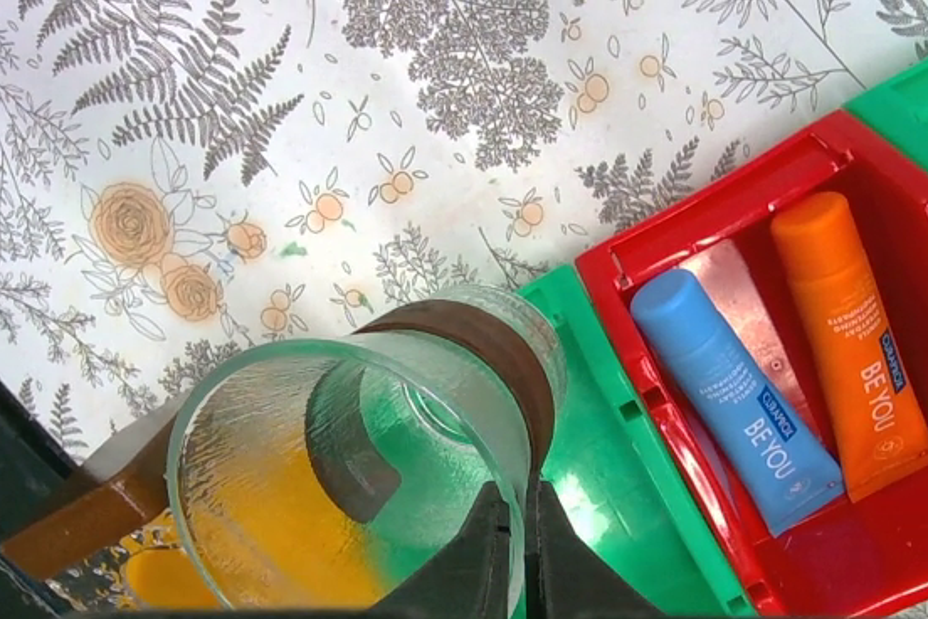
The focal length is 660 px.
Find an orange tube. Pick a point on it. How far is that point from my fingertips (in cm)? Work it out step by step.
Where the fingertips would meet: pixel (520, 492), depth ≈ 14.9 cm
Orange tube: pixel (883, 434), depth ≈ 29.4 cm
Ahead = object depth - fingertip depth = 29.4 - 14.9 = 14.5 cm
Right of the fingertips ≈ 16.1 cm
Down from the fingertips ≈ -0.7 cm
Straight-line distance = sqrt(ahead^2 + right^2 + down^2) = sqrt(14.5^2 + 16.1^2 + (-0.7)^2) = 21.7 cm
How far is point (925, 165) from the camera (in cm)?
22.3
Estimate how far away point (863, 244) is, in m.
0.260
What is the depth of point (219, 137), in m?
0.302
